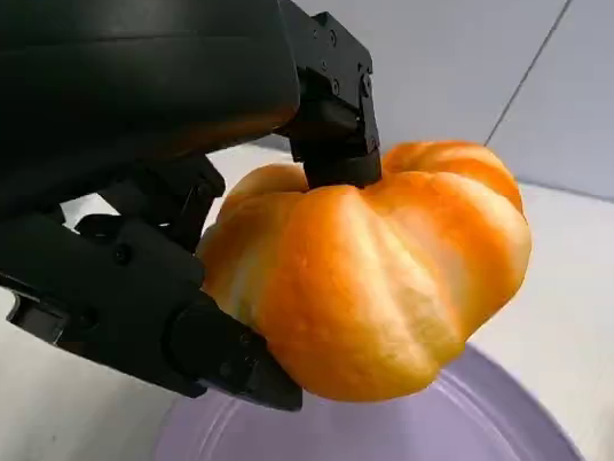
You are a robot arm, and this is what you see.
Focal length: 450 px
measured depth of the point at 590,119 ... 432 millimetres
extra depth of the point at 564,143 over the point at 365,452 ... 234 millimetres
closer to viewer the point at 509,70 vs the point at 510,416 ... the point at 510,416
